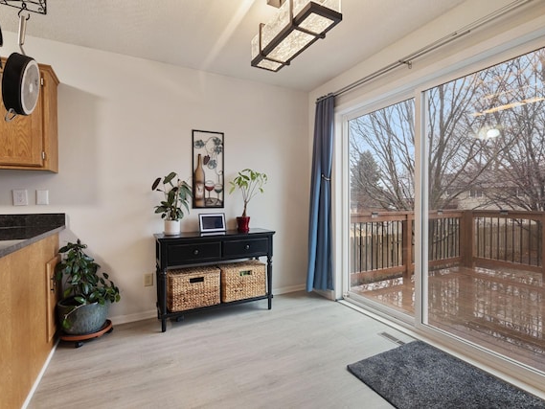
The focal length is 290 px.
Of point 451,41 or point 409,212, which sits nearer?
point 451,41

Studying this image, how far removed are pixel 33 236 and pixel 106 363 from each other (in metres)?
1.03

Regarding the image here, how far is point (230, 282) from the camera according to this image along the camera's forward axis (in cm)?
284

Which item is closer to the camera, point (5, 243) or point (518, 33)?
point (5, 243)

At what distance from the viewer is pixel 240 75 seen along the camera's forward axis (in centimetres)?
320

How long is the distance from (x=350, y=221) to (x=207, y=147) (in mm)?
1802

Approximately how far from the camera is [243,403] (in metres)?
1.64

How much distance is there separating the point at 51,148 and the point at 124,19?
117cm

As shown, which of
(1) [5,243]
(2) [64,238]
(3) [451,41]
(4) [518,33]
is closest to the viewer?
(1) [5,243]

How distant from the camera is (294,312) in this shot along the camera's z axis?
2932 mm

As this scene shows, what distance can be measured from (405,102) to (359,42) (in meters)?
0.68

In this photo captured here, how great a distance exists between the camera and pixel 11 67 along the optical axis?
4.53ft

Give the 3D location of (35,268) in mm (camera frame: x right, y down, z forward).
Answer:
(-1472, 401, 1853)

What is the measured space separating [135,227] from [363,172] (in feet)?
7.90

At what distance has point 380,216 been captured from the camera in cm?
297

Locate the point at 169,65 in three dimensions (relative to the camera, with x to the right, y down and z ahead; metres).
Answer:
(-1.04, -1.40, 2.96)

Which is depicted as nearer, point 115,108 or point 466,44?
point 466,44

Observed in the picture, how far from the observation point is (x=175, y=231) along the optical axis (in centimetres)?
277

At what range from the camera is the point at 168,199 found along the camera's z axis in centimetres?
274

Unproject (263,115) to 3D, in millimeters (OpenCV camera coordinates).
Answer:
(-97, -1052, 3428)

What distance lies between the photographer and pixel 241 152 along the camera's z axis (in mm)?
3299

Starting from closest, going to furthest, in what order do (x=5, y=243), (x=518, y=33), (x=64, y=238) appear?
(x=5, y=243), (x=518, y=33), (x=64, y=238)

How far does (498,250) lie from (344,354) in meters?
1.33
